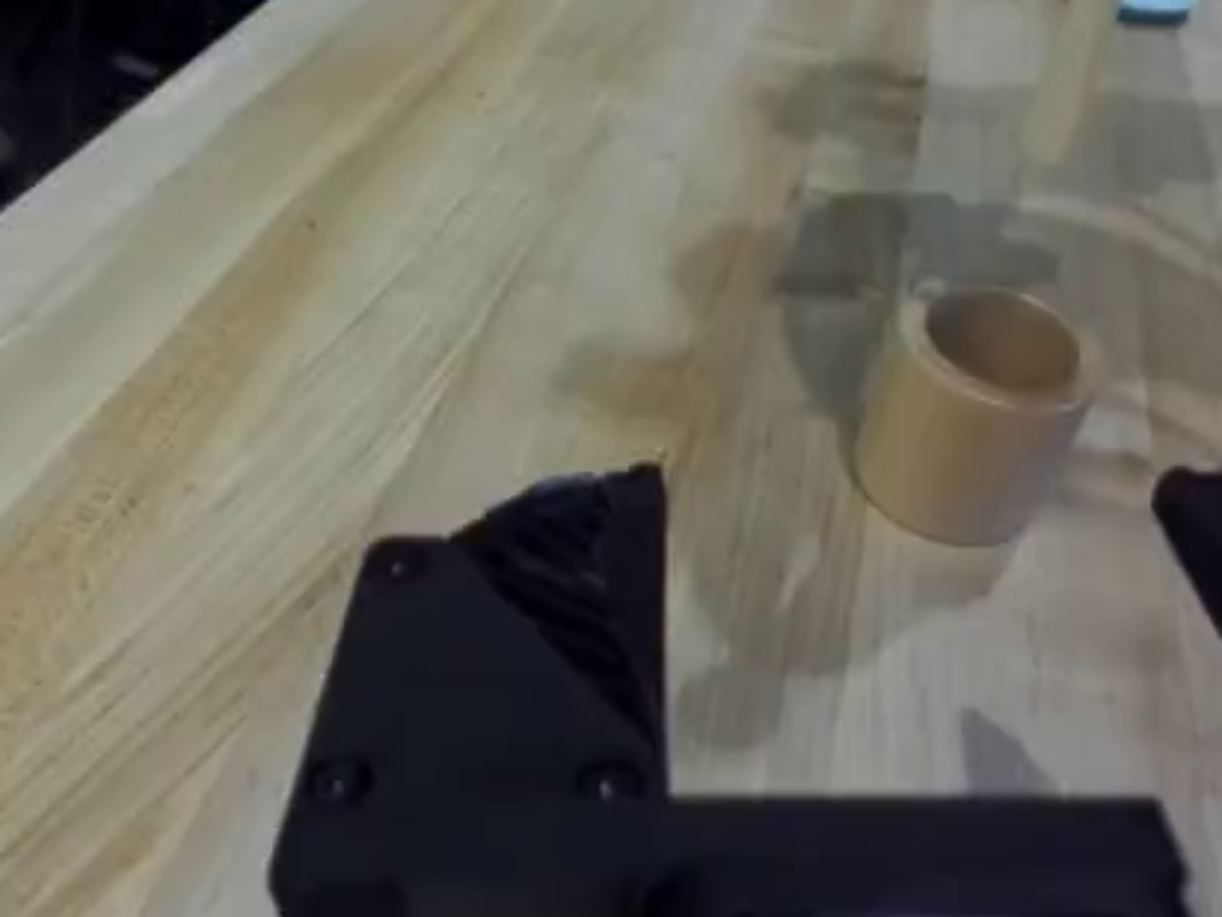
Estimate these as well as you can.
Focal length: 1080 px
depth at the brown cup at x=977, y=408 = 28.6 centimetres
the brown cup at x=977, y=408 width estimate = 5.7 centimetres
